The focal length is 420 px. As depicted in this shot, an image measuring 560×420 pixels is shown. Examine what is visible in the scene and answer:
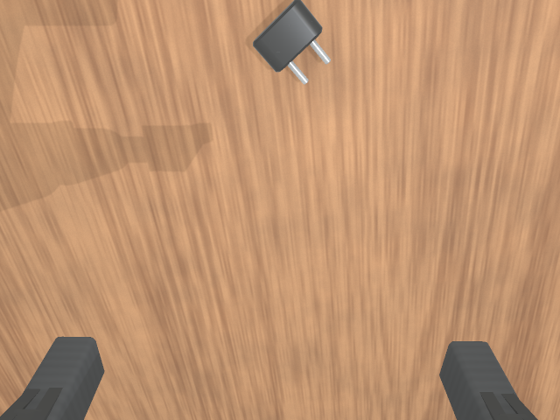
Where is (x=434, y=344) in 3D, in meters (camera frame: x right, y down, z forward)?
(0.150, 0.130, 0.403)

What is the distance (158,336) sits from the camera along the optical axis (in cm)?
39.4

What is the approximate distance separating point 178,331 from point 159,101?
0.705ft

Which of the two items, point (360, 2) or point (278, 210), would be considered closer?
point (360, 2)

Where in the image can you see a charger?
(290,38)

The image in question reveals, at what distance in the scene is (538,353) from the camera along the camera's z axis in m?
0.41

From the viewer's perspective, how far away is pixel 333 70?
0.931 ft

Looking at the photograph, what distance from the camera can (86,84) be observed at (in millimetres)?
286

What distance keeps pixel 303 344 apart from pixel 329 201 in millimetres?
154

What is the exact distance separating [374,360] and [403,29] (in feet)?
0.99

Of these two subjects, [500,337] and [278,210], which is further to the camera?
[500,337]

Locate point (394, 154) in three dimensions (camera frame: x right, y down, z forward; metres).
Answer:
(0.086, -0.042, 0.312)

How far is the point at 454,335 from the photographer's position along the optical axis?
39.8 centimetres

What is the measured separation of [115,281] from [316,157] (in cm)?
20.6

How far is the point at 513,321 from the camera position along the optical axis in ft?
1.28

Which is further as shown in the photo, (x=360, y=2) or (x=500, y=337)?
(x=500, y=337)

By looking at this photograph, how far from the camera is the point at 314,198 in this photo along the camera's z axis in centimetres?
32.8

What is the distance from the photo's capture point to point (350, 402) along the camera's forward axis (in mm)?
440
